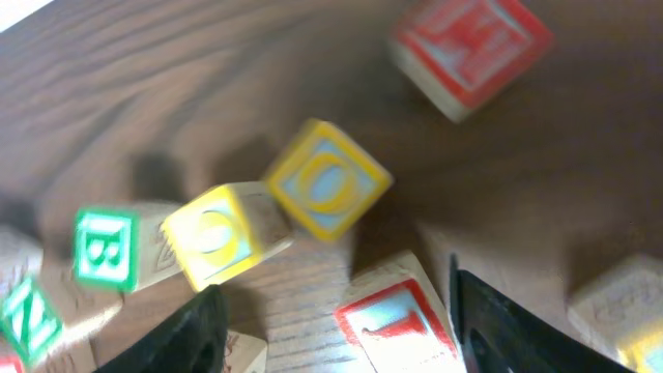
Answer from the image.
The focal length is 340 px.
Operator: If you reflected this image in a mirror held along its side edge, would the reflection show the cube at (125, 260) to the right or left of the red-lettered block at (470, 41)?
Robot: Right.
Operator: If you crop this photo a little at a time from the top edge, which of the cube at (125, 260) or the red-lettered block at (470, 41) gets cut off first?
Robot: The red-lettered block.
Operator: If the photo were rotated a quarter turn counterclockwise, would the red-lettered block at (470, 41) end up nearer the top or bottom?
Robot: Top.
